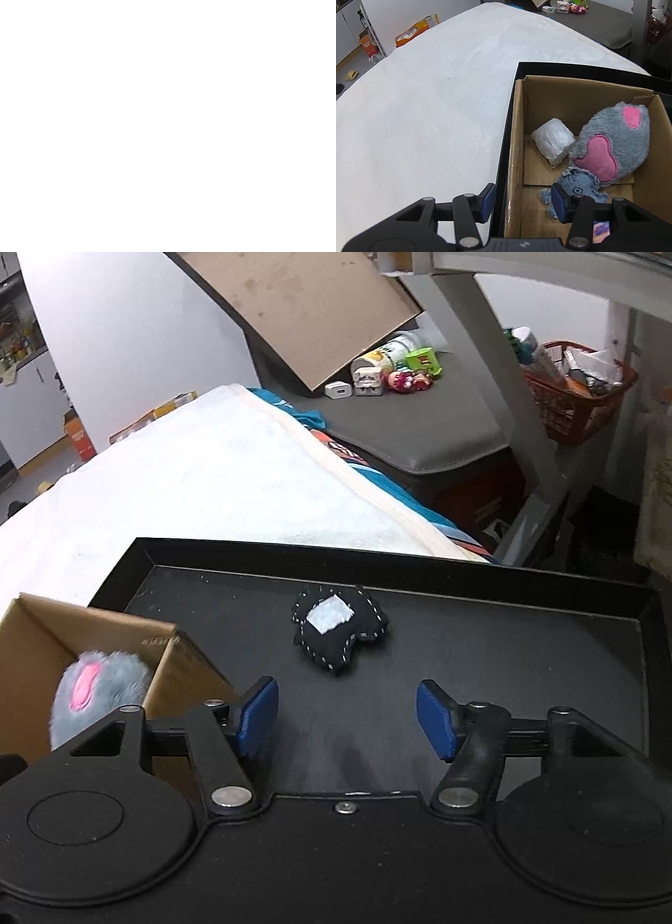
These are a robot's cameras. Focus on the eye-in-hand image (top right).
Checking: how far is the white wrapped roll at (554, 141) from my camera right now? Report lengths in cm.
19.7

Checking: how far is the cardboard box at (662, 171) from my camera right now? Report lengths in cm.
14.9

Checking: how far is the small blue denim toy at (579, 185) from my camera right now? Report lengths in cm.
17.8

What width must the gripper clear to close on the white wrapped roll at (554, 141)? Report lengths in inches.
1.7

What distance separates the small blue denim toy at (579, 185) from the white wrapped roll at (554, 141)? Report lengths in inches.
2.1

